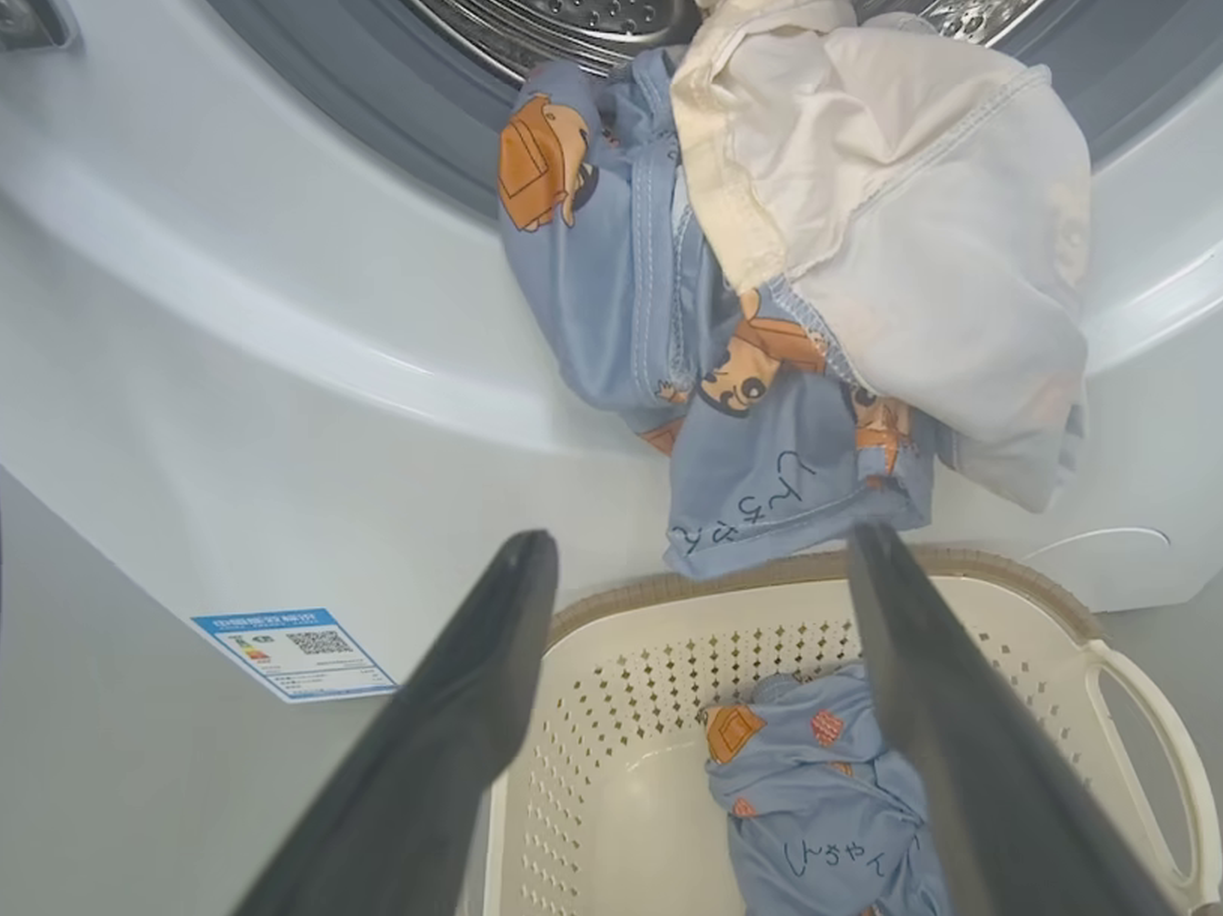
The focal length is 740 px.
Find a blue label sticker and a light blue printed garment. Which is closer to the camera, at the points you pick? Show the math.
Blue label sticker: pixel (298, 632), depth ≈ 41.8 cm
Light blue printed garment: pixel (800, 452), depth ≈ 24.4 cm
Compare the depths: 24.4 < 41.8
Closer to the camera: light blue printed garment
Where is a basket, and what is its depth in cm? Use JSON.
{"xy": [606, 900], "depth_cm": 38.6}
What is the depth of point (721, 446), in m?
0.242
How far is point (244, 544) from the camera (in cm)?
34.7
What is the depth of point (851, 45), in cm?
23.7
